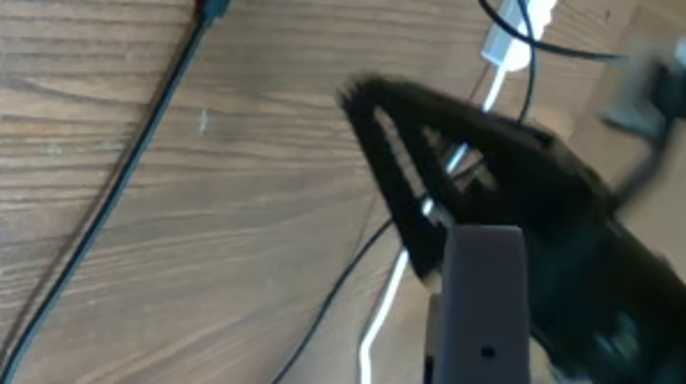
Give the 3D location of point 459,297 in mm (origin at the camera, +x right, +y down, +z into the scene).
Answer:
(14, 13, 89)

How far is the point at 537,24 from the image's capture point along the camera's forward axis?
611 millimetres

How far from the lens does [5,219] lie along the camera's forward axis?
317mm

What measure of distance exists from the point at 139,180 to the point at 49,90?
7.5 cm

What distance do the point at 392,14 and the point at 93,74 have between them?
0.21 metres

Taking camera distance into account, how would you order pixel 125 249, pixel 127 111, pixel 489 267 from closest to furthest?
1. pixel 489 267
2. pixel 127 111
3. pixel 125 249

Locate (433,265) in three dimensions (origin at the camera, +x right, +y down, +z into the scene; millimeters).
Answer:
(35, 27, 278)

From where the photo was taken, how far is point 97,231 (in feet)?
1.18

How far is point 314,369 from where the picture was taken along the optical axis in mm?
669

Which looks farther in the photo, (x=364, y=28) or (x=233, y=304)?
(x=233, y=304)

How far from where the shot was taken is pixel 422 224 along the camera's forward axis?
286 mm

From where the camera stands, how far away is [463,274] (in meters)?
0.09

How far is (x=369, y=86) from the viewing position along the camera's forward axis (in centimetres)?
29.5

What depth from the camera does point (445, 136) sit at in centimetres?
28.7

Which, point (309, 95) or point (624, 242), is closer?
point (624, 242)

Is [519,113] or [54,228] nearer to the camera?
[54,228]

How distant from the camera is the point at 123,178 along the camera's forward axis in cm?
35.4

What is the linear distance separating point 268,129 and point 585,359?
22.5 cm

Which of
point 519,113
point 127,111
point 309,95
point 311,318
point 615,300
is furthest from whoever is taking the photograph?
point 519,113

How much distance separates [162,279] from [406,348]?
1.612 feet

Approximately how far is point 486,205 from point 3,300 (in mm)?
211

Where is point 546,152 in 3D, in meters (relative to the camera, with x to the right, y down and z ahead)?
(0.076, -0.015, 0.270)

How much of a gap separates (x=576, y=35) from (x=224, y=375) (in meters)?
0.52
